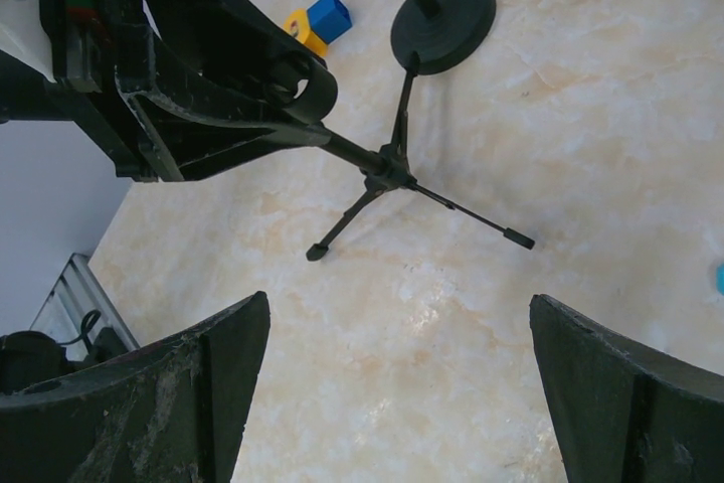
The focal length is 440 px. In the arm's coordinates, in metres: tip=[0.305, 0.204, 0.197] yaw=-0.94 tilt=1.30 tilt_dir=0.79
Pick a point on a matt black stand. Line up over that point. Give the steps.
Matt black stand: at (440, 27)
Where the gripper would land: (536, 363)
Offset right in the image ~ -0.049 m
Offset up in the image ~ 0.308 m
Image right, in the arm's axes = (cos(yaw), sin(yaw)) = (cos(-0.94), sin(-0.94)) = (0.590, -0.808)
Image up, in the arm's axes = (-sin(yaw), cos(yaw)) = (0.808, 0.590)
Move = offset right * image right + offset up * image up = -0.049 * (0.590, -0.808) + 0.308 * (0.808, 0.590) = (0.220, 0.221) m
Goal = tip + move = (0.305, 0.204) + (0.220, 0.221) = (0.525, 0.425) m
Distance to move = sqrt(0.220**2 + 0.221**2) = 0.312 m
Lined up before the move (within 0.02 m)? 0.312 >= 0.02, so no
